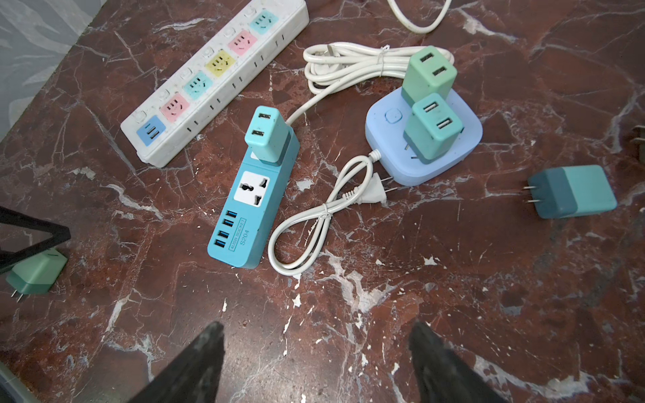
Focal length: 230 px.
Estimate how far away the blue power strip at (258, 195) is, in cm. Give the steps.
Actual size ≈ 5.5 cm
Opposite edges: (233, 186), (279, 203)
Size in pixels = sqrt((279 - 233)^2 + (203 - 186)^2) = 49 px
Depth = focal length * actual size / size in pixels = 230 * 5.5 / 49 = 25.8 cm
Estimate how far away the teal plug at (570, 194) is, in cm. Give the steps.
Actual size ≈ 4.3 cm
Opposite edges: (567, 166), (573, 216)
Size in pixels = sqrt((573 - 567)^2 + (216 - 166)^2) = 50 px
Depth = focal length * actual size / size in pixels = 230 * 4.3 / 50 = 19.8 cm
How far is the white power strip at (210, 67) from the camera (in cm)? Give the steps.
Actual size ≈ 8.3 cm
Opposite edges: (196, 52), (236, 95)
Size in pixels = sqrt((236 - 196)^2 + (95 - 52)^2) = 59 px
Depth = focal length * actual size / size in pixels = 230 * 8.3 / 59 = 32.4 cm
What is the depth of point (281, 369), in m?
0.23
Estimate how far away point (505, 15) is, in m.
0.29
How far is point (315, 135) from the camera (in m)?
0.29
